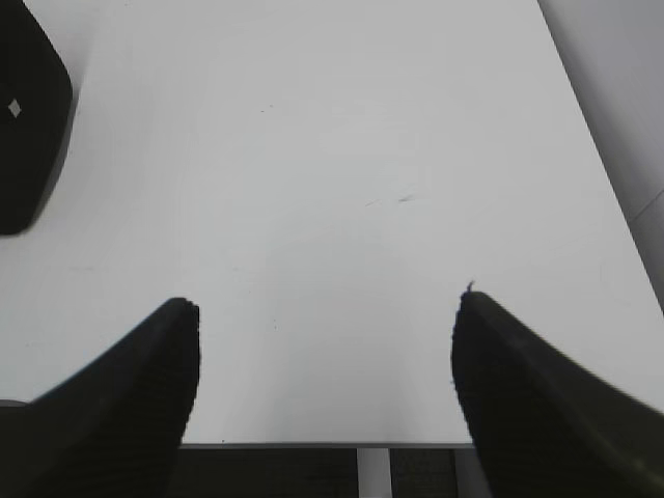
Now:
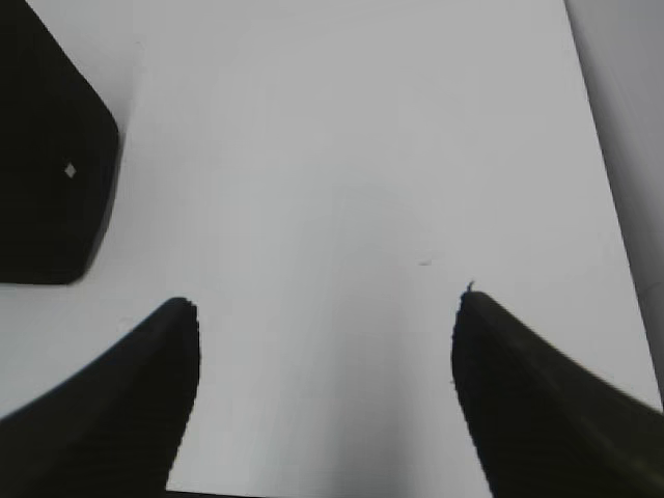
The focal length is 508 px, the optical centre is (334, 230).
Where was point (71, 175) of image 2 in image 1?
[15, 114]
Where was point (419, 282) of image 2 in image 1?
[400, 218]
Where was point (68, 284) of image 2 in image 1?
[15, 234]
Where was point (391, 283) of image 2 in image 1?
[371, 221]
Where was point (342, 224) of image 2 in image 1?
[315, 167]
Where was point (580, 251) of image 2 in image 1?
[563, 182]
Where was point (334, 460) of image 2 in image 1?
[320, 400]
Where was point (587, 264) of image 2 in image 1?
[572, 193]
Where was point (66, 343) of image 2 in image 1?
[11, 296]
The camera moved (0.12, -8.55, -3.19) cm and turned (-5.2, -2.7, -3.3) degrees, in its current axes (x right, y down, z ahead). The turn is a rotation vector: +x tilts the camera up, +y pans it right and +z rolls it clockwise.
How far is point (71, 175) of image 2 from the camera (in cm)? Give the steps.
Same point in image 1: (15, 114)
Lens distortion: small
Corrected for the turn = (15, 114) rotated by (5.2, 2.7, 3.3) degrees = (48, 51)
Shift in y = 51 − 175 = -124 px
Pixels from centre = 51 − 230 = -179 px
Depth = (focal length × move down − pixels from centre × move ahead) ÷ shift = (508 × (-8.55) − (-179) × (-3.19)) ÷ (-124) = (-4343.4 − 571.01) ÷ (-124) = -4914.41 ÷ (-124) = 39.6 cm
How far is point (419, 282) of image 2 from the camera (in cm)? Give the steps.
Same point in image 1: (400, 218)
Lens distortion: small
Corrected for the turn = (400, 218) rotated by (5.2, 2.7, 3.3) degrees = (427, 176)
Shift in y = 176 − 282 = -106 px
Pixels from centre = 176 − 230 = -54 px
Depth = (focal length × move down − pixels from centre × move ahead) ÷ shift = (508 × (-8.55) − (-54) × (-3.19)) ÷ (-106) = (-4343.4 − 172.26) ÷ (-106) = -4515.66 ÷ (-106) = 42.6 cm
